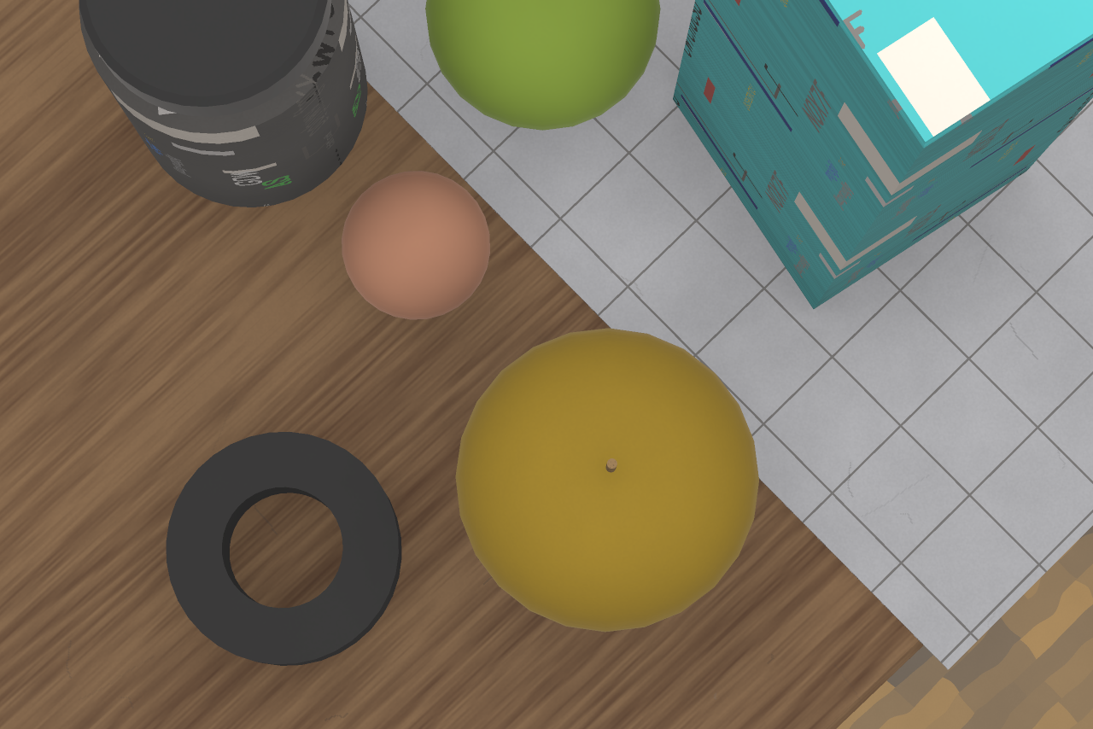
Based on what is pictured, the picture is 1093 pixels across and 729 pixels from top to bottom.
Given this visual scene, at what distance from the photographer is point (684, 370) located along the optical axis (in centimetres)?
71.3

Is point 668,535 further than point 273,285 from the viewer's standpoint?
No

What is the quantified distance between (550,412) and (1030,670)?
31.31 inches

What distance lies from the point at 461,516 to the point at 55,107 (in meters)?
0.168

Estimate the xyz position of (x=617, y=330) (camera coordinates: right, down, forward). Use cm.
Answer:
(1.8, -0.9, 72.8)

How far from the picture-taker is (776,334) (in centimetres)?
77.2

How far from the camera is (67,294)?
77.3cm

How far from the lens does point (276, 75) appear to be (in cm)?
65.6

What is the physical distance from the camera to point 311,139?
718mm

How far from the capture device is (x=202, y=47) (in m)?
0.656

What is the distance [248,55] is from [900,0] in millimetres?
169

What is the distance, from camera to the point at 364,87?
76.0cm

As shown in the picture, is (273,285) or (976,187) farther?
(273,285)

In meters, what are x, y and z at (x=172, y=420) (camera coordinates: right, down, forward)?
(-0.102, 0.015, 0.769)

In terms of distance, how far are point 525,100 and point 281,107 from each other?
0.086m

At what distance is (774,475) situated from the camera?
76.7cm

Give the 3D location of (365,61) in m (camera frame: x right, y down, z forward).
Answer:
(-0.050, -0.084, 0.781)

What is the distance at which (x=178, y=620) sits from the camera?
762 mm

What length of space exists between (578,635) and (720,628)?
0.126ft

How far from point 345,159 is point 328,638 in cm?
13.4

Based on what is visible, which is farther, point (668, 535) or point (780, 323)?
point (780, 323)
